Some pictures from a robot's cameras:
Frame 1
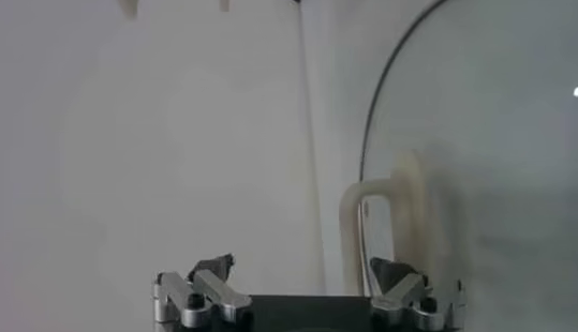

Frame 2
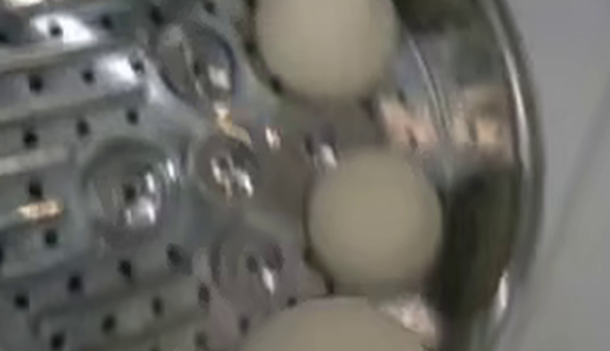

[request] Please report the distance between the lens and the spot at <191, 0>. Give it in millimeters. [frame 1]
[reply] 522 millimeters.
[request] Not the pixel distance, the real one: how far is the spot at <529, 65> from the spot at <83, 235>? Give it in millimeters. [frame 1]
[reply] 528 millimeters.
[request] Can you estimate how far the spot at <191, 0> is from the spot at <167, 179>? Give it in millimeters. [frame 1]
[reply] 263 millimeters.
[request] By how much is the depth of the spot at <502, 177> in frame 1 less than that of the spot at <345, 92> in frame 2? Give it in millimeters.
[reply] 192 millimeters.
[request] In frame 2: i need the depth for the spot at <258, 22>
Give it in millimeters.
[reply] 370 millimeters.
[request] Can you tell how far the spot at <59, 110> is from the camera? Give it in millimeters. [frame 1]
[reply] 493 millimeters.
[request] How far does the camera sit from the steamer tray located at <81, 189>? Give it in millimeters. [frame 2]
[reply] 327 millimeters.
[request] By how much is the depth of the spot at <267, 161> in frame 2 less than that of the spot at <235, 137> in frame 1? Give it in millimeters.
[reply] 141 millimeters.
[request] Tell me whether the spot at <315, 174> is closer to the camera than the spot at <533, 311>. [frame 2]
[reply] Yes.
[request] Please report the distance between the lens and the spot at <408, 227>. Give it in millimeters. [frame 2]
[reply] 361 millimeters.
